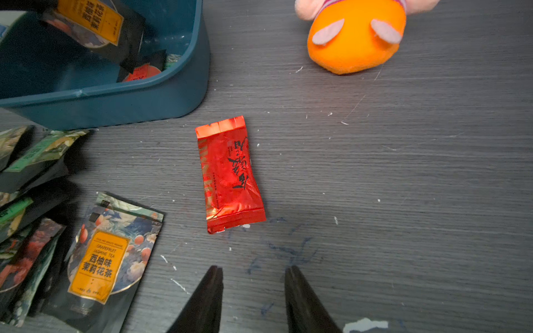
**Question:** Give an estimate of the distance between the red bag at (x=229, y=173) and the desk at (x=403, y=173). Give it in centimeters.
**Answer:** Approximately 16.0 cm.

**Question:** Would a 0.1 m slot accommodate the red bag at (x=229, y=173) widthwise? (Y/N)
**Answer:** Y.

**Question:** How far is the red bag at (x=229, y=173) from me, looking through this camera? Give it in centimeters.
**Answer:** The red bag at (x=229, y=173) sits about 17.7 cm away.

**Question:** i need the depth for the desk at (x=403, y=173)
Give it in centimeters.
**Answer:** Roughly 16.9 cm from the viewpoint.

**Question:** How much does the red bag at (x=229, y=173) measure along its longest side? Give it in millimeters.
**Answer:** It measures roughly 101 mm.

